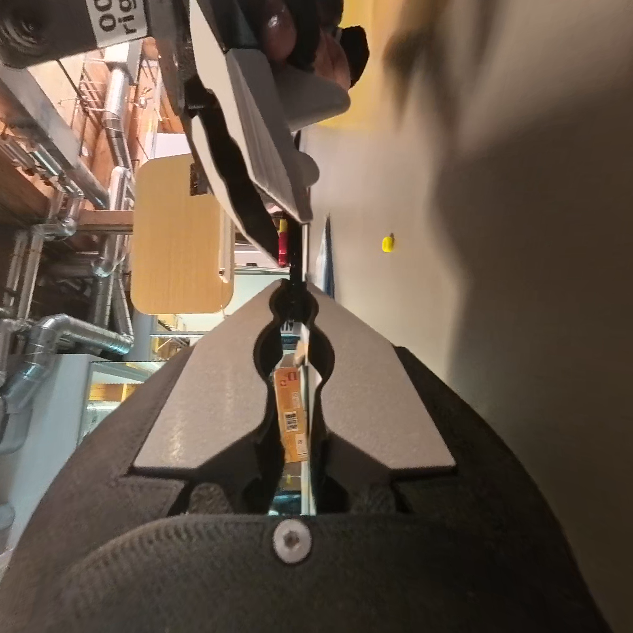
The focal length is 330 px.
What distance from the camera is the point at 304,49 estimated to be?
0.145 meters

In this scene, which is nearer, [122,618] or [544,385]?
[122,618]

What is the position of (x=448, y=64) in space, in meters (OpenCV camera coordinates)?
(0.047, -0.091, 0.122)

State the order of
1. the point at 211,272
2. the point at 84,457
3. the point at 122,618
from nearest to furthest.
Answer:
the point at 122,618
the point at 84,457
the point at 211,272

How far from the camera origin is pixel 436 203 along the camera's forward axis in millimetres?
128

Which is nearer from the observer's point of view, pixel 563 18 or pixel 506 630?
pixel 506 630

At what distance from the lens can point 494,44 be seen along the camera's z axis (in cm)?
9.6

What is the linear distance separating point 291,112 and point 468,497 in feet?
0.466

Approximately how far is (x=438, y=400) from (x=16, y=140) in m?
3.638

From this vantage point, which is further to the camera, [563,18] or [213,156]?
[213,156]

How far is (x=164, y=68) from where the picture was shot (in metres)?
0.182

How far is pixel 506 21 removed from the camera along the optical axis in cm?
9.2

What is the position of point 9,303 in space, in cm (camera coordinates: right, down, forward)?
(-263.9, -11.4, 262.5)

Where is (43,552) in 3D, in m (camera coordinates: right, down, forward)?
(-0.044, 0.038, 0.049)

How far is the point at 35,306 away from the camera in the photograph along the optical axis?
3.003 m

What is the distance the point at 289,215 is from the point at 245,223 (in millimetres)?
34

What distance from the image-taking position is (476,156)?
0.104 m

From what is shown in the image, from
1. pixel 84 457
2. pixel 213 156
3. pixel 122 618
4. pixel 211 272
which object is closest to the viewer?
pixel 122 618

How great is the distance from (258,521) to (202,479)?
0.053 feet

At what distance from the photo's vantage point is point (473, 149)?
0.346 feet

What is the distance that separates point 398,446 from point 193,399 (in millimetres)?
48

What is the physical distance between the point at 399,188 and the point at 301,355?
456 mm

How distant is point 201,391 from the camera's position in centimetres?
7.9
